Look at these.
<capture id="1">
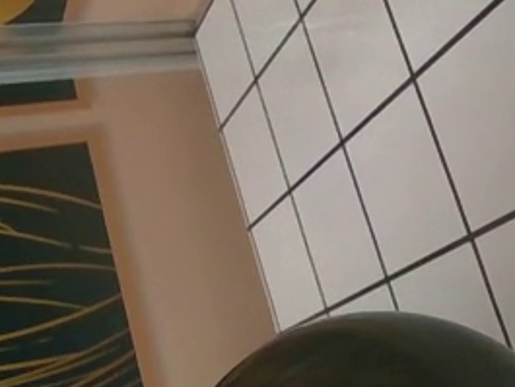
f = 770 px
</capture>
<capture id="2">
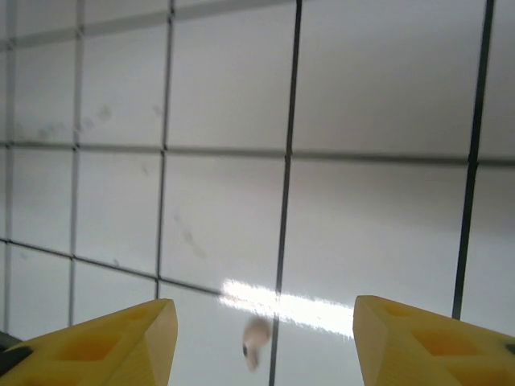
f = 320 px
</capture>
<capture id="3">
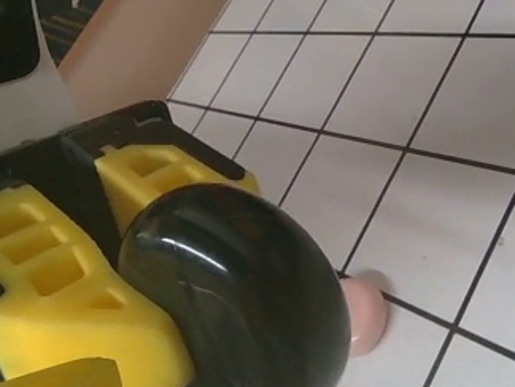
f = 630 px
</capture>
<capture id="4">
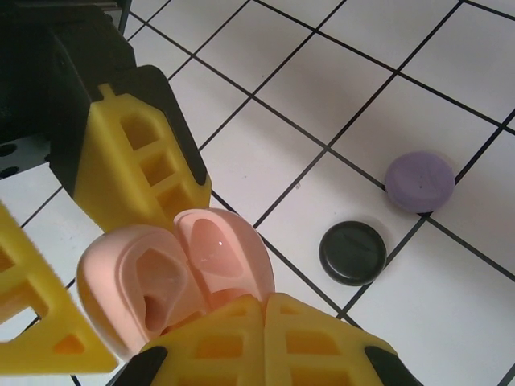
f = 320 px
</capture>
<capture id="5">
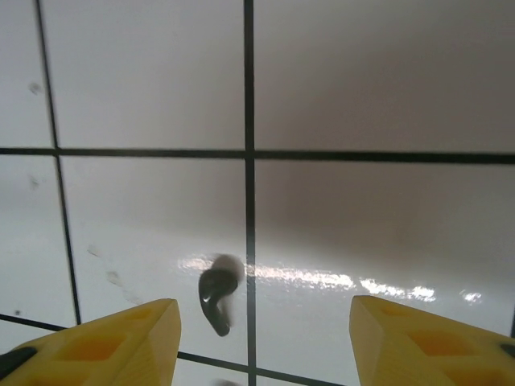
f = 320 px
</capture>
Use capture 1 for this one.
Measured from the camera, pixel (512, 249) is 393 millimetres away.
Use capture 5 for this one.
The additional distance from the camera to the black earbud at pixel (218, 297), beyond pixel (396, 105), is 27 millimetres.
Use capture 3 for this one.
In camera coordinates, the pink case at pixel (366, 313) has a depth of 378 millimetres.
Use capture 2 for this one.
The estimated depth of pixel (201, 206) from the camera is 229 millimetres.
